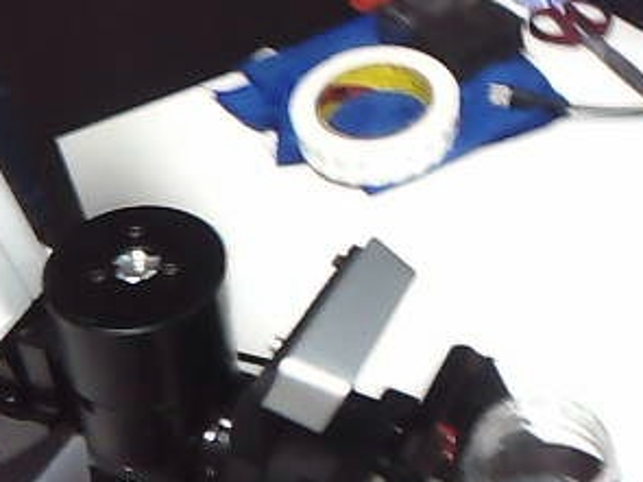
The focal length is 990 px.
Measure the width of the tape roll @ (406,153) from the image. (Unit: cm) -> 11.2 cm
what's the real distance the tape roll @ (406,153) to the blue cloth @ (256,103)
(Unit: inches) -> Estimated: 6.6 in.
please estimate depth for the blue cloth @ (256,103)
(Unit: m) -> It's about 0.767 m away.
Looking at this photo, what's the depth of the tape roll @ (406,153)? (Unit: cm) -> Around 65.1 cm.
